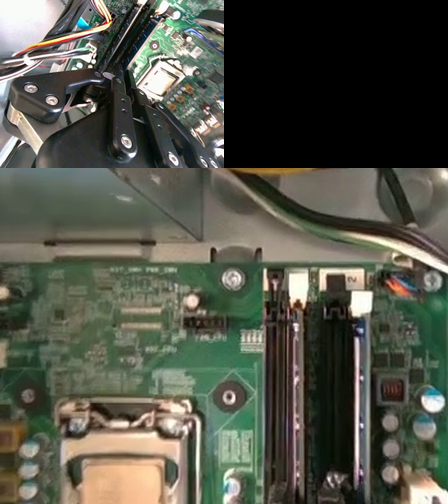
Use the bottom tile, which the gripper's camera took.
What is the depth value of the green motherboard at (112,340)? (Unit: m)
0.195m
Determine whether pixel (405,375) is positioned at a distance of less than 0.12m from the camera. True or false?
False
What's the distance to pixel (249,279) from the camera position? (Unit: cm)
18.7cm
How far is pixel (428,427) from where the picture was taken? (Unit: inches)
6.8in
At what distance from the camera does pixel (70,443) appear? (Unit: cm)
19.3cm
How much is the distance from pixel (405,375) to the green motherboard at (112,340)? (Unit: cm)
10.8cm
